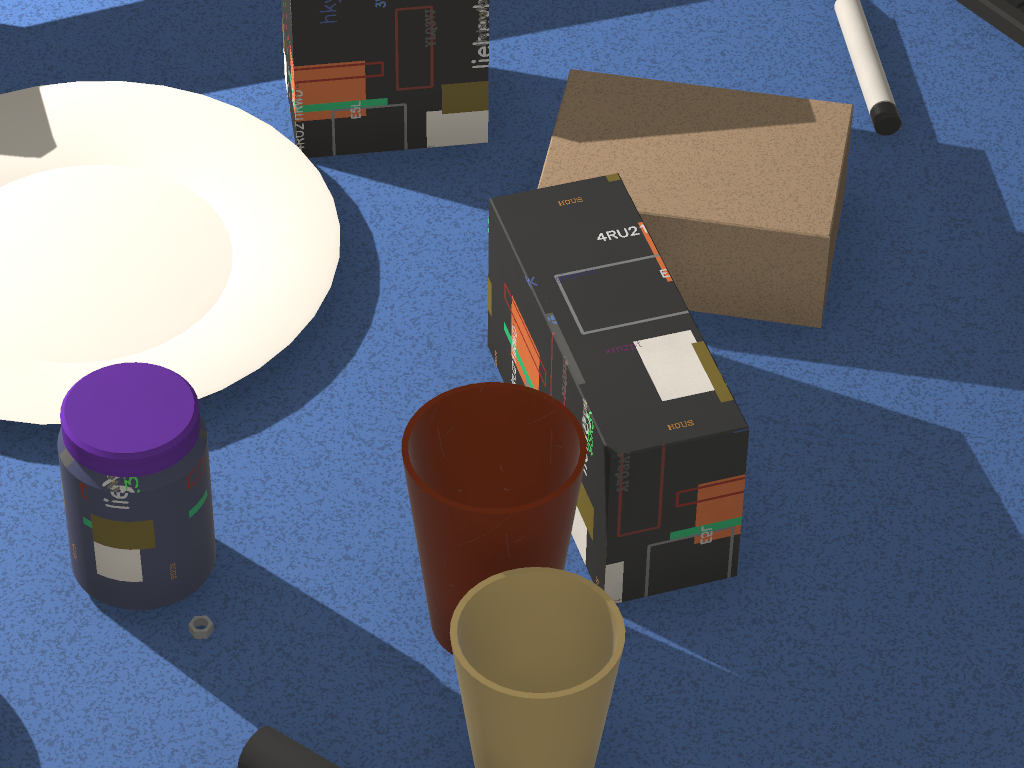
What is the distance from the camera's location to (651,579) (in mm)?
1524

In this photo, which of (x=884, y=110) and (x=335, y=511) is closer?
(x=335, y=511)

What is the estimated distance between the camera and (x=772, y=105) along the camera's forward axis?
1.691 meters

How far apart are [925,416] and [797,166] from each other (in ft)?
0.466

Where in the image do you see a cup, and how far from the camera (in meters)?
(536,654), 1.451 meters

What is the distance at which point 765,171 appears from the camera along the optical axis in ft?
5.427

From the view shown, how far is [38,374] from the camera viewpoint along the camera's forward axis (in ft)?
5.317

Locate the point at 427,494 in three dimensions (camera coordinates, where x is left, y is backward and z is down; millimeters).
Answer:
(36, -1424, 47)

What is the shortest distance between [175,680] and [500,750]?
0.169m

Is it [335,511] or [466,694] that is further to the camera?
[335,511]

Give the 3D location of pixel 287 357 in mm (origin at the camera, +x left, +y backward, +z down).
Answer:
(110, -1643, -13)

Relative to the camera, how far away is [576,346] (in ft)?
4.952

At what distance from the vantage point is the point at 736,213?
1631 mm

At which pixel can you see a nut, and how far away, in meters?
[201, 622], 1.515 meters

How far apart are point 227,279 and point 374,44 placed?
0.143 m

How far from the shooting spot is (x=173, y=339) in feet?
5.398

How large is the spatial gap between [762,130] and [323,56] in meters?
0.227

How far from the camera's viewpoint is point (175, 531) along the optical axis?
1.488 m

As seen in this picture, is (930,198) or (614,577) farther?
(930,198)
